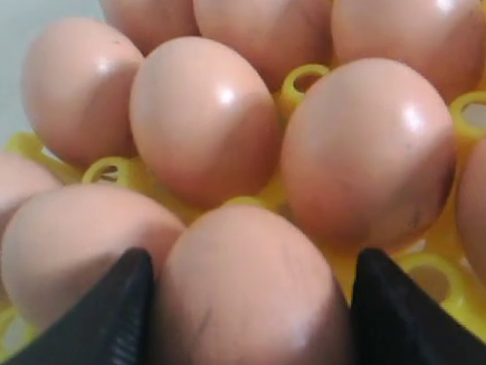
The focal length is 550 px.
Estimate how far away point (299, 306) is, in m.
0.096
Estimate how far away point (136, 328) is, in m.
0.101
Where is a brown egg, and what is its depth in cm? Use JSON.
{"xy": [251, 353], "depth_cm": 9.1}
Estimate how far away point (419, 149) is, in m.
0.116
